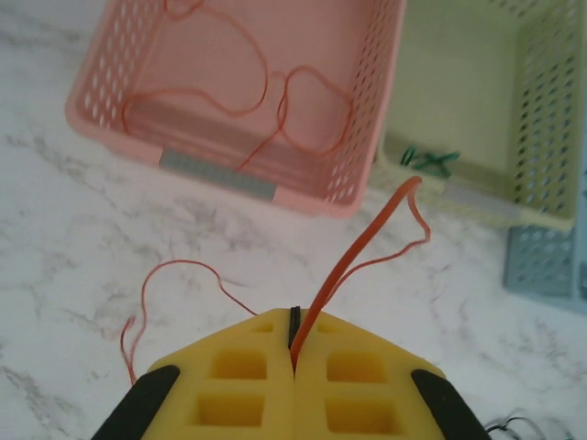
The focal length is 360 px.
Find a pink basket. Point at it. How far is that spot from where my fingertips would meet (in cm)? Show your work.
Where the fingertips would meet: at (295, 331), depth ≈ 9.5 cm
Pink basket: at (143, 50), depth ≈ 30.9 cm
Ahead = object depth - fingertip depth = 30.9 - 9.5 = 21.4 cm
Right of the fingertips ≈ -13.1 cm
Down from the fingertips ≈ -17.7 cm
Distance = √(ahead² + right² + down²) = √(21.4² + (-13.1)² + (-17.7)²) = 30.7 cm
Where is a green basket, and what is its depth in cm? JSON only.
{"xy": [488, 89], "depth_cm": 42.3}
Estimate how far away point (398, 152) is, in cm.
37.7
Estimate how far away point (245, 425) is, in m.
0.061
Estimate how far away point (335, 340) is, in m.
0.074
